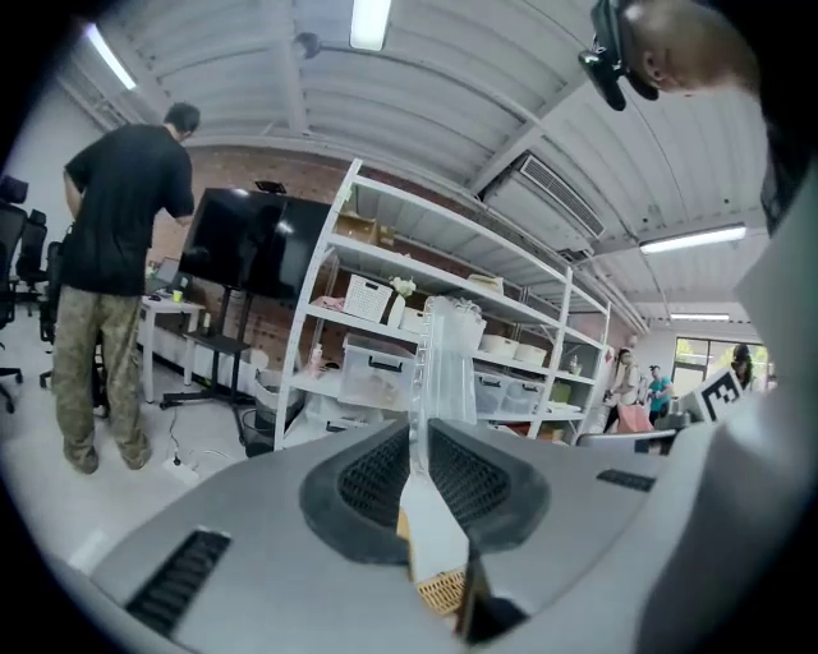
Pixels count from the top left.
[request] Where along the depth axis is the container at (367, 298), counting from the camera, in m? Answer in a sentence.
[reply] From where the picture was taken, the container at (367, 298) is about 1.065 m away.
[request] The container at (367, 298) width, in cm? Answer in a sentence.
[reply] Measured across, the container at (367, 298) comes to 22.4 cm.
